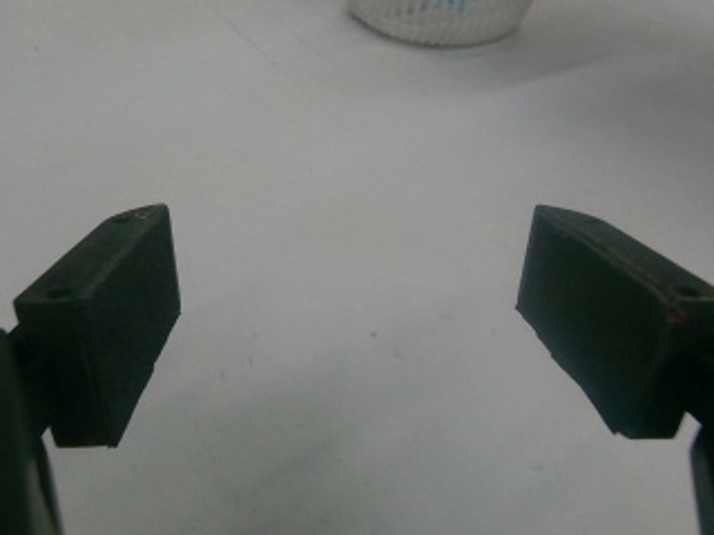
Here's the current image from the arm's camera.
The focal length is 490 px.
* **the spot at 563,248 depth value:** 10 centimetres
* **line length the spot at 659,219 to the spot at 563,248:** 16 centimetres
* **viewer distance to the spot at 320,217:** 20 centimetres
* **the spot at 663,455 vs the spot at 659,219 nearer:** the spot at 663,455
